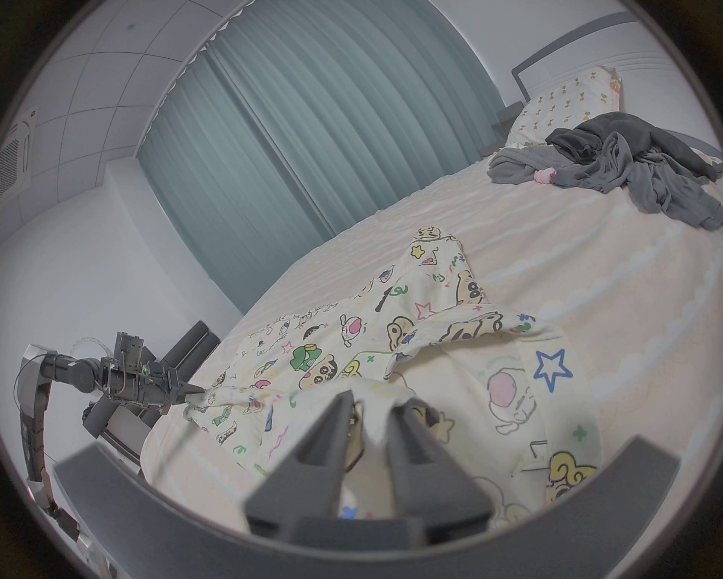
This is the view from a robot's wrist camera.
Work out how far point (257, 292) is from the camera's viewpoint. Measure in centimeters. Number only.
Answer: 202.2
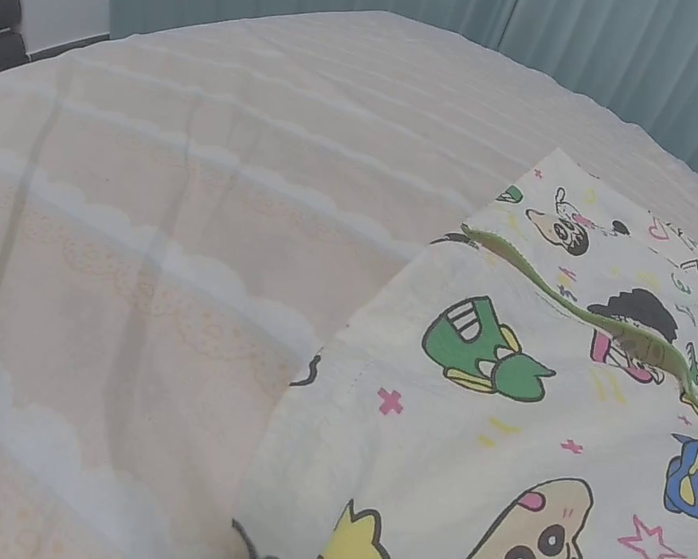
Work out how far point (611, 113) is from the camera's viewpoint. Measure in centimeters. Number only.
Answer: 103.4
